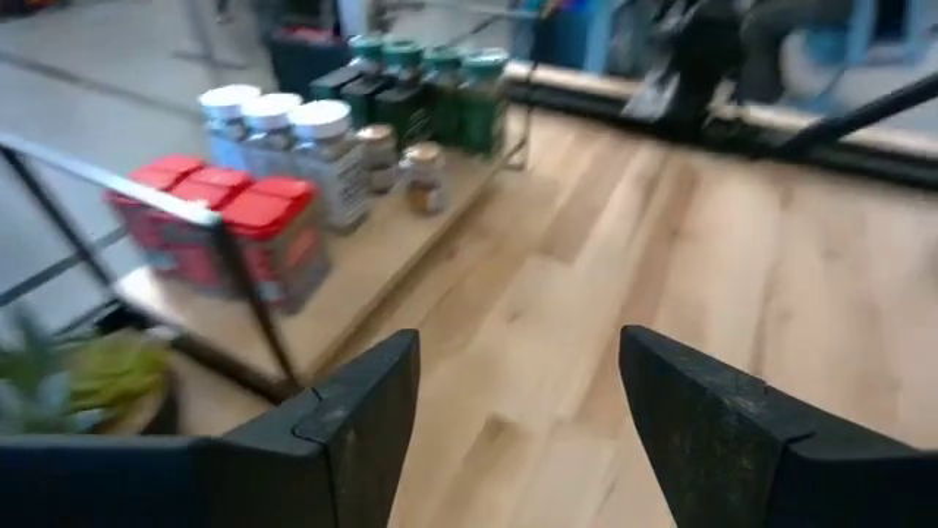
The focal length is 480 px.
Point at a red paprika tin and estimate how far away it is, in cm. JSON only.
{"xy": [268, 214], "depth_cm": 31.7}
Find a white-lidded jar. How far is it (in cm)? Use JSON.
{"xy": [327, 148], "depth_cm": 38.4}
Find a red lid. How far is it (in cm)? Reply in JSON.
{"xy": [220, 176], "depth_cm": 35.2}
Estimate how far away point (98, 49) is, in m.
3.406
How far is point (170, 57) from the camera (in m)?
3.313
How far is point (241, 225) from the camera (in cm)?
31.1
